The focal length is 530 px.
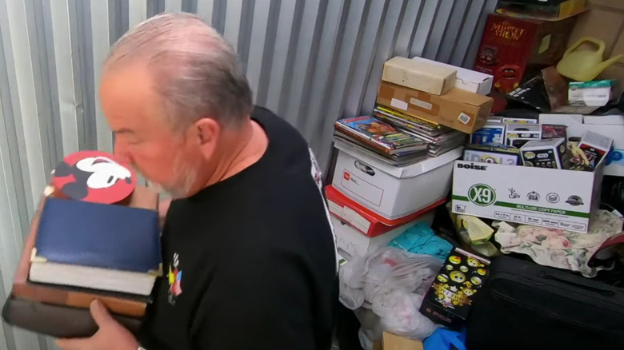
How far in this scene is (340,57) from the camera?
1.58 metres

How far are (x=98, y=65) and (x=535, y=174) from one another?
1.29 m

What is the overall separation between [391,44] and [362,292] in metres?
0.77

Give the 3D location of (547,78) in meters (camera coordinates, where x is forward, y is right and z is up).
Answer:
(1.91, 0.85, 0.35)

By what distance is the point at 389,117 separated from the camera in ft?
5.62

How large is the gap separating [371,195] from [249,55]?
1.91ft

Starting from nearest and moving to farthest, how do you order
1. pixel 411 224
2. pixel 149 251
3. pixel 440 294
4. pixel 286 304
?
pixel 286 304 < pixel 149 251 < pixel 440 294 < pixel 411 224

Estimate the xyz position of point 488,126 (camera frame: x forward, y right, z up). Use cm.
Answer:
(176, 58, 16)

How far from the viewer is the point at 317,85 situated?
5.16ft

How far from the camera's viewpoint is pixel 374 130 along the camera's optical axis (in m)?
1.63

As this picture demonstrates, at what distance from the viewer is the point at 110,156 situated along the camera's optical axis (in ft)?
3.14

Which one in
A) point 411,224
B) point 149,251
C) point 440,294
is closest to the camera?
point 149,251

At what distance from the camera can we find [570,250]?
5.20 feet

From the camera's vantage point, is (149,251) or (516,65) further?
(516,65)

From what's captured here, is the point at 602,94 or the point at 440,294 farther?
the point at 602,94

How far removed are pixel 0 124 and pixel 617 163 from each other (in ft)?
5.85

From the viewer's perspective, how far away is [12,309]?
2.52 ft

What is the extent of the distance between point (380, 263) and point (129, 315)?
0.98 meters

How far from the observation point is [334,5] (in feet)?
4.76

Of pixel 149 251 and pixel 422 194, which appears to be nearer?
pixel 149 251

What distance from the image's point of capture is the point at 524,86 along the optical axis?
191 centimetres

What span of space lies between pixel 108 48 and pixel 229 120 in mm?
584

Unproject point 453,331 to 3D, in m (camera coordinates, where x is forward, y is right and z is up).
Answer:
(1.49, 0.40, -0.44)
